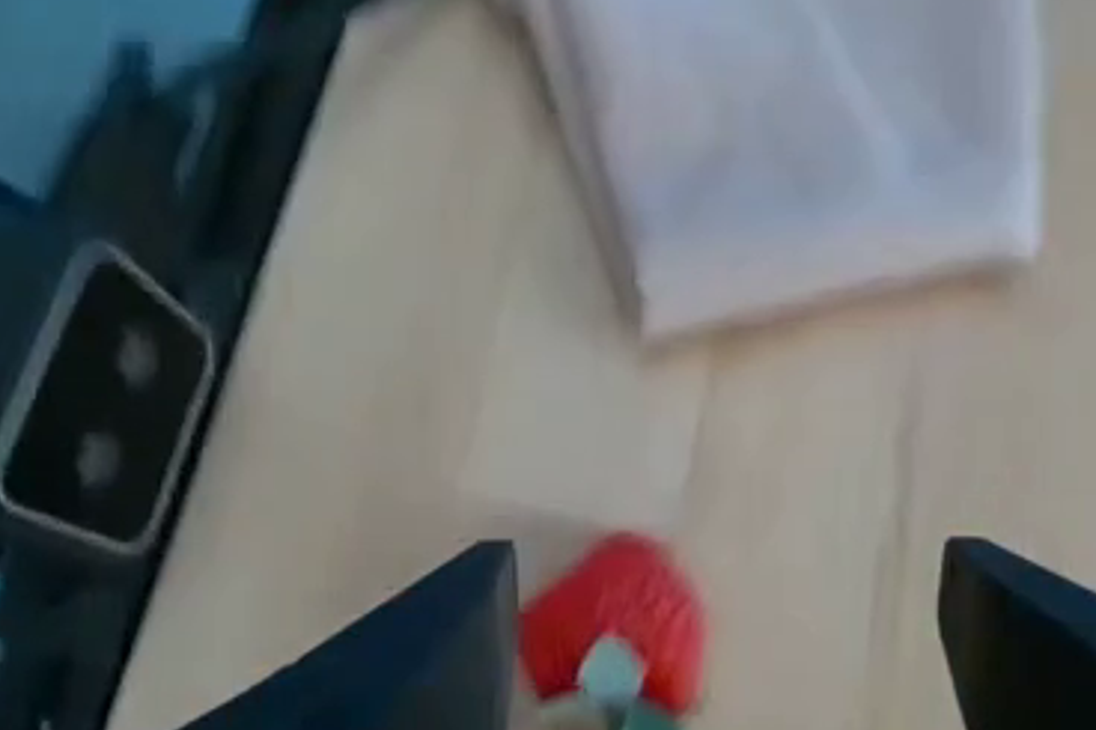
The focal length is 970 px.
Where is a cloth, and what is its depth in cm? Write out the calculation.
Position in the image: (781, 84)
Endpoints: (555, 107), (1037, 107)
Size in the image = 1037 − 555 = 482 px
Actual size ≈ 10.5 cm
Distance from the camera = focal length × actual size ÷ size in the image = 970 × 10.5 ÷ 482 = 21.1 cm
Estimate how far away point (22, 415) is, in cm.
13.0
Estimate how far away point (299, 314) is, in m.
0.189
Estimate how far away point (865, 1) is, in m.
0.212
